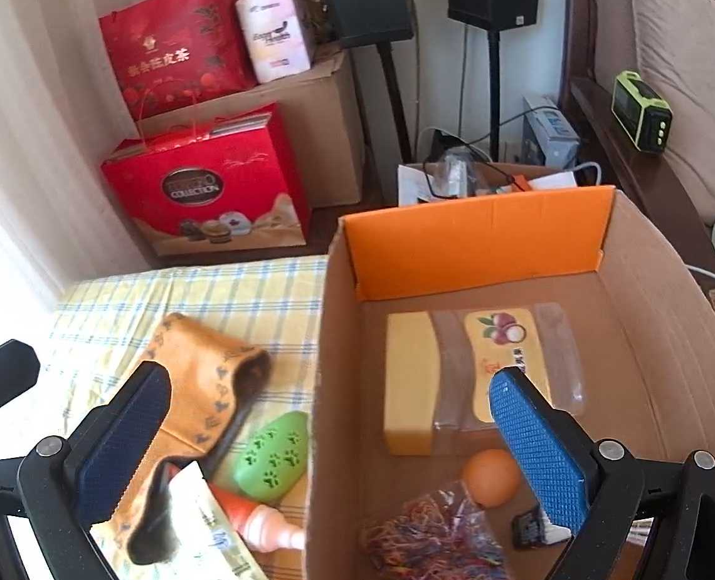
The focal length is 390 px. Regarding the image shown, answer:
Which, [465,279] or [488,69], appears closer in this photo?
[465,279]

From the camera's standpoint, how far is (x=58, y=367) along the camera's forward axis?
34.0cm

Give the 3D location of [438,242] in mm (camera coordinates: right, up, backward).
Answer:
(64, 36, -297)

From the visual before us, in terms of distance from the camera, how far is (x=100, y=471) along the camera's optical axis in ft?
0.199

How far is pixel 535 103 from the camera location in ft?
2.599

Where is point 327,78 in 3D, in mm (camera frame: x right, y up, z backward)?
(-42, 322, -526)

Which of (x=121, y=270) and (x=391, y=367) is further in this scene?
(x=121, y=270)

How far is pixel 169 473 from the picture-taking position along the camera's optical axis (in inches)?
9.30

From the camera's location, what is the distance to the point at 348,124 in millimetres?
626

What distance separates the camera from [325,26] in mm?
623

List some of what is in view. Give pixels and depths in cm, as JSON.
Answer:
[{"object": "box", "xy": [340, 401], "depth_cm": 23.1}, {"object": "orange ball", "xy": [494, 476], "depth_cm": 20.2}, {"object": "yellow packet", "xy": [465, 376], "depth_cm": 21.9}]

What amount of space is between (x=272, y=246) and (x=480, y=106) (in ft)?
2.036

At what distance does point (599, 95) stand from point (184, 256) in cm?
92.1

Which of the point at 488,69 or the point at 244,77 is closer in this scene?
the point at 244,77

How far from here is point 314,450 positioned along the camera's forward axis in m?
0.175

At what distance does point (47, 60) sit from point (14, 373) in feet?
1.720

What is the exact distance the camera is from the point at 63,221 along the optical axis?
1.472ft

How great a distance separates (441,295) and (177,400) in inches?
9.66
